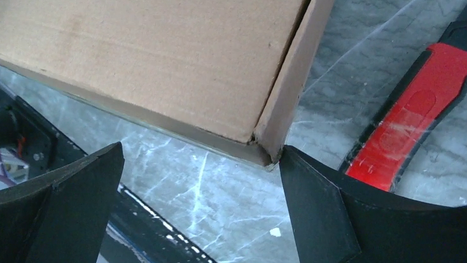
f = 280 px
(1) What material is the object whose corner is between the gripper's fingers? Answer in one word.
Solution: Cardboard
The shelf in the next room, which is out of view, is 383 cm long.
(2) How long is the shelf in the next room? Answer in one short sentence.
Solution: The shelf in the next room is 383 cm long.
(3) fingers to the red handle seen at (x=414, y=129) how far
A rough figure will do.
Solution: I'd put it at 14 cm.
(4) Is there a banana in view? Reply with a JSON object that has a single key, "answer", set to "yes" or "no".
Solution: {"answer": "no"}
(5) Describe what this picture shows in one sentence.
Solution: A black gripper is at the corner of a brown cardboard piece on a grey marbled surface, with a red and black tool lying to the right.
